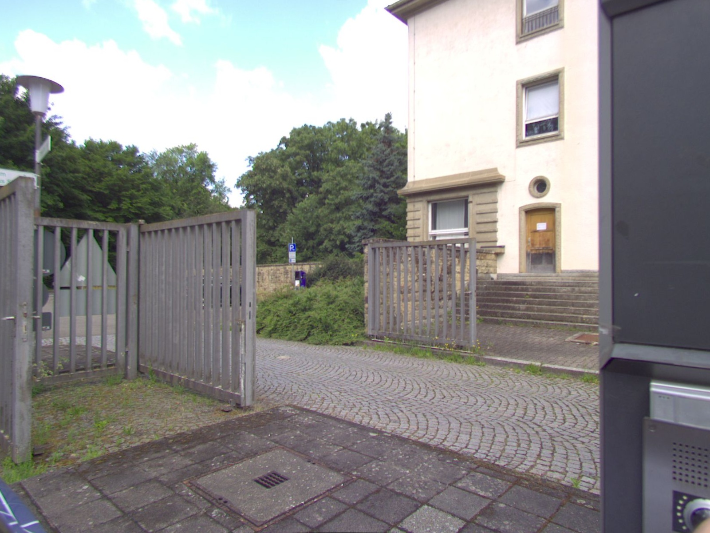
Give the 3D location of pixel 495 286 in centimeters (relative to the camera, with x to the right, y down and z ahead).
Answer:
(426, 58, 1354)

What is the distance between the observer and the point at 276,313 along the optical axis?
40.2ft

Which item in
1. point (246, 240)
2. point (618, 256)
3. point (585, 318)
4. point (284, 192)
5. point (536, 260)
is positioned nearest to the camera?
point (246, 240)

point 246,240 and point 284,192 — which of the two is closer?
point 246,240

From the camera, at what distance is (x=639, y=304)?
34.7 feet

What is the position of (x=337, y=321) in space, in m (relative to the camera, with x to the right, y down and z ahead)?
(-0.46, 1.36, 11.20)

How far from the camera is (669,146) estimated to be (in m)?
12.5

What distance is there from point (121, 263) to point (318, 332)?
555 centimetres

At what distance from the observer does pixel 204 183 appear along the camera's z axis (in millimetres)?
68612

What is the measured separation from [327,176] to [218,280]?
145ft

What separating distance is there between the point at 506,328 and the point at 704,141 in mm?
7266

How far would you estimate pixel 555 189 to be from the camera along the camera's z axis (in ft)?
47.4

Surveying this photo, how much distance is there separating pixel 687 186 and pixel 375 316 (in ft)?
30.5

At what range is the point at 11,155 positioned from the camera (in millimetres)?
37289

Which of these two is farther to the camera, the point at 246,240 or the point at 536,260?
the point at 536,260

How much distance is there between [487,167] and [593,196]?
3.67 meters

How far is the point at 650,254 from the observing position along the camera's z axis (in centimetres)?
1274

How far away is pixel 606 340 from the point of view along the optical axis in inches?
369

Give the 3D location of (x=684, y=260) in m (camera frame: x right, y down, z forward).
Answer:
(8.91, -0.14, 12.22)

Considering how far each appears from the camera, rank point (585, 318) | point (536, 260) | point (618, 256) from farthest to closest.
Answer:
1. point (536, 260)
2. point (618, 256)
3. point (585, 318)

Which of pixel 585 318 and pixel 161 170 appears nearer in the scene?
pixel 585 318

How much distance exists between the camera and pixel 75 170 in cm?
4532

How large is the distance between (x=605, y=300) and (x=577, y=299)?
0.66 metres
